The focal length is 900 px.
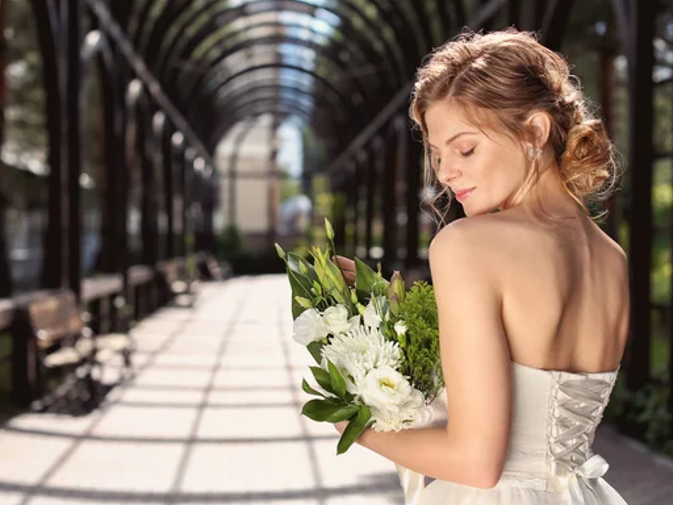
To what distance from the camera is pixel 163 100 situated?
15.8 metres

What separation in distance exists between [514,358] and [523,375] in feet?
0.10

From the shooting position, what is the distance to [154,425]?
6019 mm

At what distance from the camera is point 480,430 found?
1.19 m

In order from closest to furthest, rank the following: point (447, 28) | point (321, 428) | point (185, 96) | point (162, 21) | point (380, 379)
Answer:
point (380, 379) < point (321, 428) < point (447, 28) < point (162, 21) < point (185, 96)

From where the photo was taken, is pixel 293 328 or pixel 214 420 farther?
pixel 214 420

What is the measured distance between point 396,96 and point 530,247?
13.3 meters

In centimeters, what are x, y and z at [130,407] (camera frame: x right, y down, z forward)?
(-152, 114, 665)

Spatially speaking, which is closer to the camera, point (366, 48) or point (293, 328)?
point (293, 328)

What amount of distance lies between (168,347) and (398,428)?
9173 mm

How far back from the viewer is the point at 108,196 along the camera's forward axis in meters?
11.5

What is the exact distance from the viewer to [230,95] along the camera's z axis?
78.5 feet

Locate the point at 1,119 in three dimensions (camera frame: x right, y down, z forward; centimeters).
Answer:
(-388, -155, 1047)

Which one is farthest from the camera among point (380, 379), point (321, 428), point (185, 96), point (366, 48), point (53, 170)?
point (185, 96)

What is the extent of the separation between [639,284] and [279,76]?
18.7 meters

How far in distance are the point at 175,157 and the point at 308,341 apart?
63.5ft

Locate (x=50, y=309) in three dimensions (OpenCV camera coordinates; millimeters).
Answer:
(-2222, 445, 7006)

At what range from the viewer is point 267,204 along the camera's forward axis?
1418 inches

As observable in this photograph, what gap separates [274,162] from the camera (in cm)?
3542

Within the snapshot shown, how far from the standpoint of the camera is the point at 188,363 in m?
8.93

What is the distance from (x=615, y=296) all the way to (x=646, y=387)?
478 centimetres

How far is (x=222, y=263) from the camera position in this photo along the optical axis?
30381 millimetres

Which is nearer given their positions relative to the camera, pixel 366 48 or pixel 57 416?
pixel 57 416
